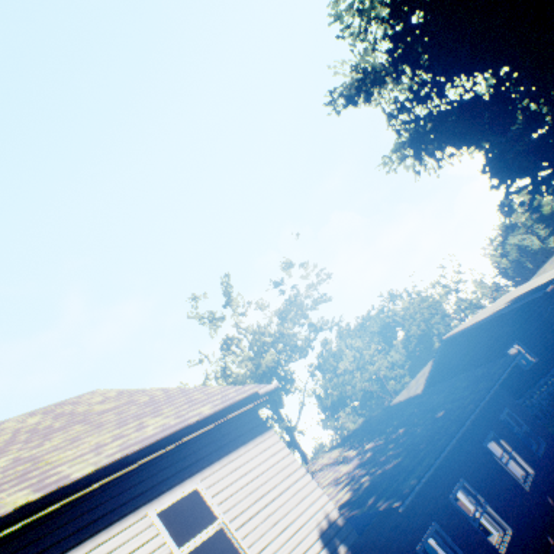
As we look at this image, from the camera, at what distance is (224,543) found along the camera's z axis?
1083 centimetres

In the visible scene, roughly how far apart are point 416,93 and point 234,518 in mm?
28324

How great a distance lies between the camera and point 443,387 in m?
16.9

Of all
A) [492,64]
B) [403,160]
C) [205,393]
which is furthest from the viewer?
[403,160]

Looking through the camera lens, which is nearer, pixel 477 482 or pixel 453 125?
pixel 477 482

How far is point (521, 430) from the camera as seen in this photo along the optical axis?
1435cm

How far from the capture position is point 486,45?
25918mm

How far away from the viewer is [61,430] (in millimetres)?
10273

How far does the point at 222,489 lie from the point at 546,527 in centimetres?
891

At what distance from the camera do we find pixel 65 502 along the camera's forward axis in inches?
266

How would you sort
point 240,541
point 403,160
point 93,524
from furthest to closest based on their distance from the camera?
point 403,160 > point 240,541 > point 93,524

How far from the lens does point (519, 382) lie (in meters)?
26.5

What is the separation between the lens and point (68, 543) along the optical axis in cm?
651

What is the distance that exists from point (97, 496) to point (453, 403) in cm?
1006

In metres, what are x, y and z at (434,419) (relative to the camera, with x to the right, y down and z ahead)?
(4.46, 4.02, 12.62)

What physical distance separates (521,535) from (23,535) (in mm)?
10531

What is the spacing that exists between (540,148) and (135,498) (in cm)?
2942

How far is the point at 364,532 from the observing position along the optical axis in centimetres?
871

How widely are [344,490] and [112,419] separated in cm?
539

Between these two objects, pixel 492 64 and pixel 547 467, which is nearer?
pixel 547 467

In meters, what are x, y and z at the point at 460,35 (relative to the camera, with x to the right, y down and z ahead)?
(10.44, -13.58, 25.54)

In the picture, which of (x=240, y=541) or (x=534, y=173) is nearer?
(x=240, y=541)

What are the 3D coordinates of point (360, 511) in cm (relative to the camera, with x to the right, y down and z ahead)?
(161, 444, 859)
